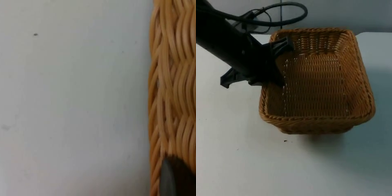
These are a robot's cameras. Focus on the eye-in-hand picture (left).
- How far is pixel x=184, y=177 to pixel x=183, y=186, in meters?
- 0.007 meters or so.
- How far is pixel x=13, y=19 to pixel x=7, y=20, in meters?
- 0.003 meters or so.
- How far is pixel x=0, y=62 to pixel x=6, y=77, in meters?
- 0.009 meters or so.
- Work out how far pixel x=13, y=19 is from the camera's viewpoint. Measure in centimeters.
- Around 14.5 centimeters.
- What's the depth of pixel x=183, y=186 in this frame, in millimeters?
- Roughly 86 millimeters.
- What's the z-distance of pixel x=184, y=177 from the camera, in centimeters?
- Approximately 9.3 centimeters.
